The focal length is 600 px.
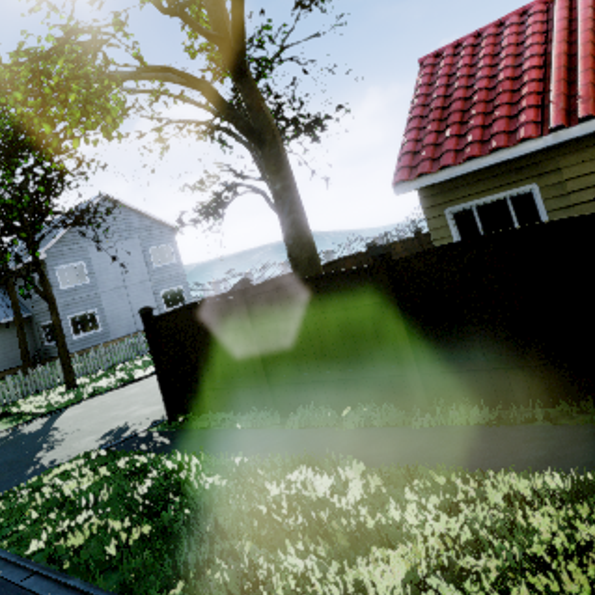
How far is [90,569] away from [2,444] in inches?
391

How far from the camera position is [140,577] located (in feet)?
18.4

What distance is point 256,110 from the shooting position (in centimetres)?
1286

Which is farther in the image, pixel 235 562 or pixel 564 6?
pixel 564 6

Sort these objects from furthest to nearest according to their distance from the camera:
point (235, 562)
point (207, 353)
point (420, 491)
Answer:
point (207, 353) > point (420, 491) > point (235, 562)

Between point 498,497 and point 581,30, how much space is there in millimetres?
10856

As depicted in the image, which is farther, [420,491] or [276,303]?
[276,303]

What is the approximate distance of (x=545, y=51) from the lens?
13.2 meters

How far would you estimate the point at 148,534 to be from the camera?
6.38m

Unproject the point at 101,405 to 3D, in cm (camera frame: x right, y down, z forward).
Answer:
(-560, 298, 1662)

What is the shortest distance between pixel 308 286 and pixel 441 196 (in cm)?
590

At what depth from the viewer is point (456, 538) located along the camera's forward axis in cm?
501

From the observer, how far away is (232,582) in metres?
5.29

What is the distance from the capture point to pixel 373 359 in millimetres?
8859

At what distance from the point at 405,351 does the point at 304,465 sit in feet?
7.40

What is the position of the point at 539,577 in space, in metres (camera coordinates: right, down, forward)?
(1.52, 1.78, 4.43)

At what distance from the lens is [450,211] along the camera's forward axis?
45.4 feet

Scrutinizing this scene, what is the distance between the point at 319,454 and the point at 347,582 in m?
3.10

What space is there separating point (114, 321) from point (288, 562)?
32.9 m

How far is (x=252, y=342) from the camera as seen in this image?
33.5 feet

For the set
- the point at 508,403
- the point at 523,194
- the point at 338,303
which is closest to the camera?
the point at 508,403

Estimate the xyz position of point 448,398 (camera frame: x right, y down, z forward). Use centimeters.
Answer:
(186, 123, 829)

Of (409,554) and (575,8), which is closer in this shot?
(409,554)
